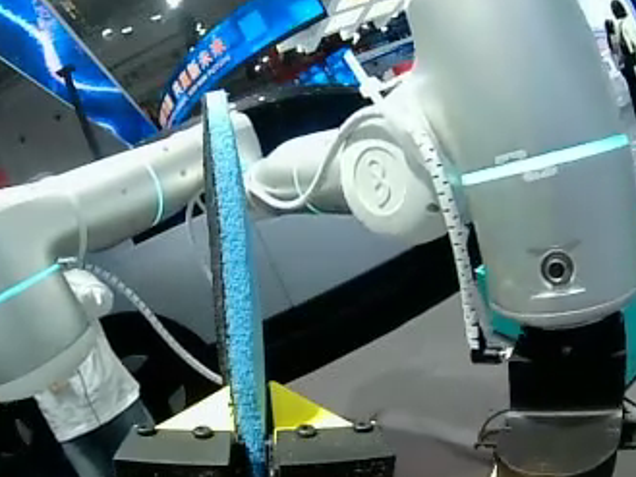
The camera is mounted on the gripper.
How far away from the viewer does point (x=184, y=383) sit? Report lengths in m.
2.703 m
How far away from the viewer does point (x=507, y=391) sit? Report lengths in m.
0.586 m
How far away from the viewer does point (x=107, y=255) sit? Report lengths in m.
2.435 m
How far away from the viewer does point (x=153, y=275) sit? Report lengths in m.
2.507 m
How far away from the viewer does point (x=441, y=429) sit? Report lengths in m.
0.576 m
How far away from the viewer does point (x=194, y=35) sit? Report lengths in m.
6.091 m
